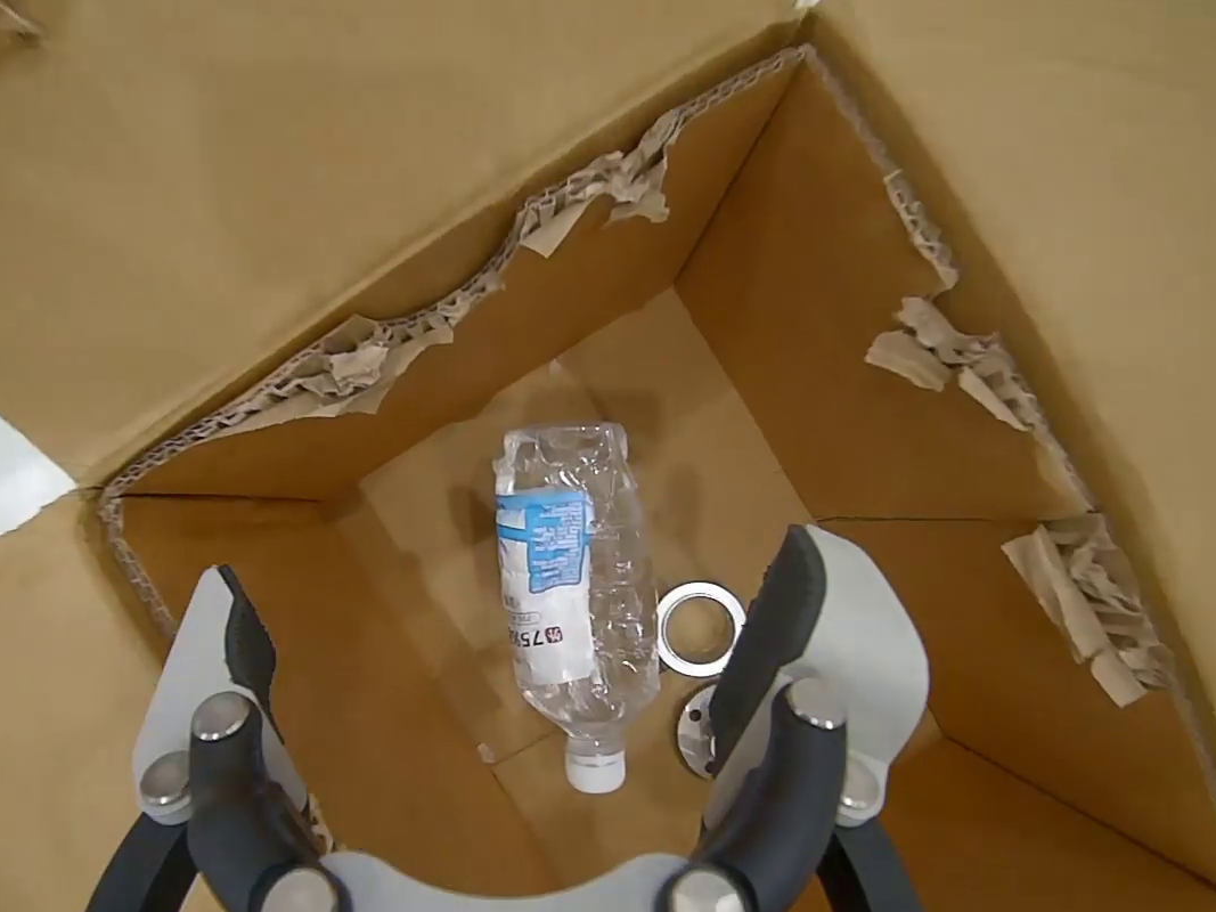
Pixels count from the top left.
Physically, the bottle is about 17.6 centimetres in length.
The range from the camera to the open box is 13.1 centimetres.
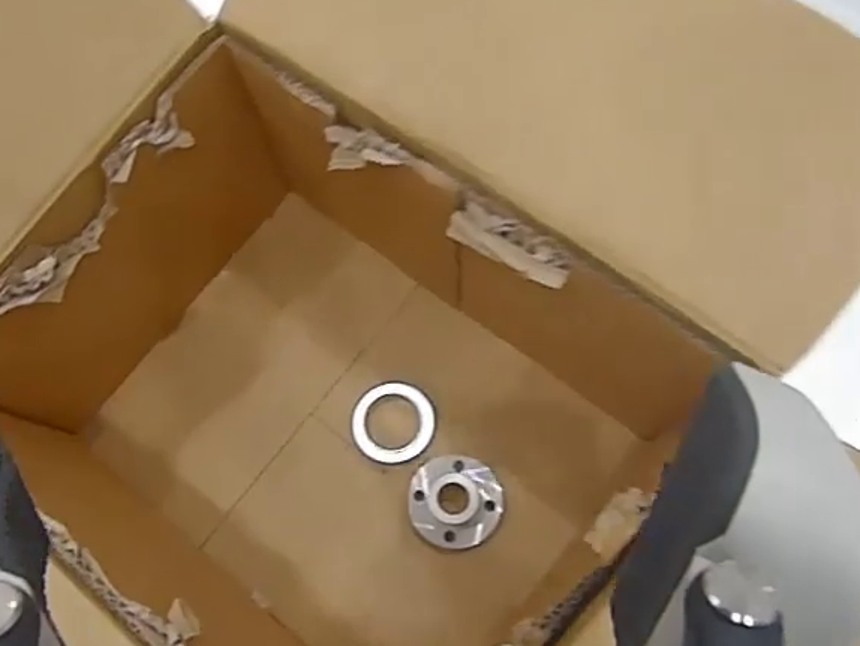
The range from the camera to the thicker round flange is 42.6 centimetres.
